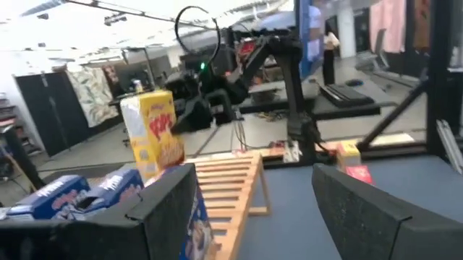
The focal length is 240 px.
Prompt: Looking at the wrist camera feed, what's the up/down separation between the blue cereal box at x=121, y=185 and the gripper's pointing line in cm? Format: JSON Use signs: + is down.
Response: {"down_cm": 8.8}

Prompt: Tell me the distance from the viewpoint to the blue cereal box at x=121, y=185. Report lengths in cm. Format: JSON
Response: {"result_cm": 25.8}

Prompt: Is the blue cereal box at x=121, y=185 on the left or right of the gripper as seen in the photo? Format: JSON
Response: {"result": "left"}

